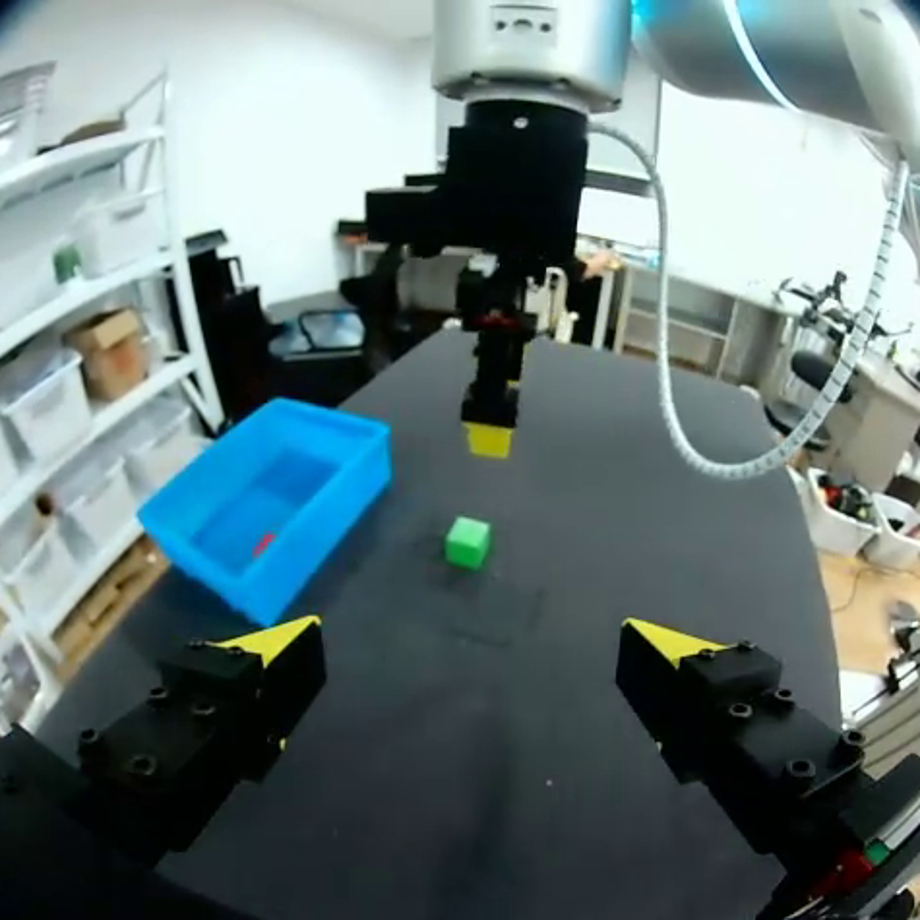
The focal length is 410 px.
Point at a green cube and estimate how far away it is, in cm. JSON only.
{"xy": [467, 543], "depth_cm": 34.7}
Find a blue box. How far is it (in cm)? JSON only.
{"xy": [256, 512], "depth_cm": 39.8}
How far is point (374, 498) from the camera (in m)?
0.42
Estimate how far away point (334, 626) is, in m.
0.30
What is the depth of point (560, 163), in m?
0.14
